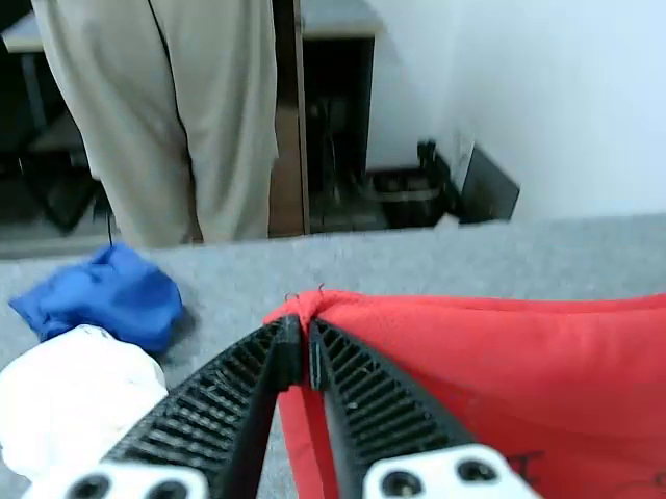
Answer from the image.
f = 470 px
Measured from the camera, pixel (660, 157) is 26.8in away.
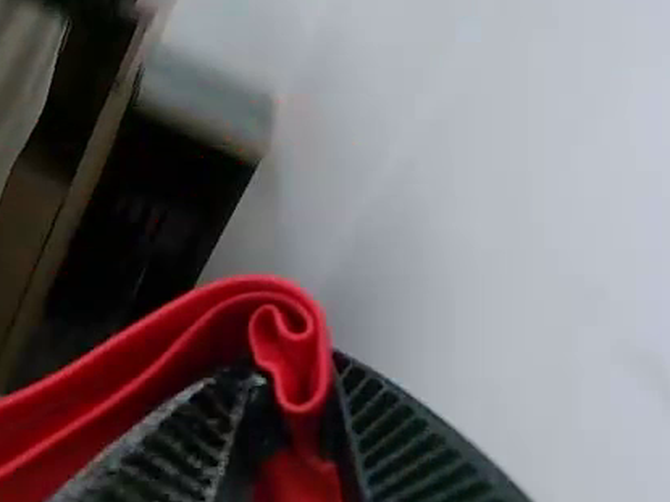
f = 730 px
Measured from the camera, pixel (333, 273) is 47.3in away.
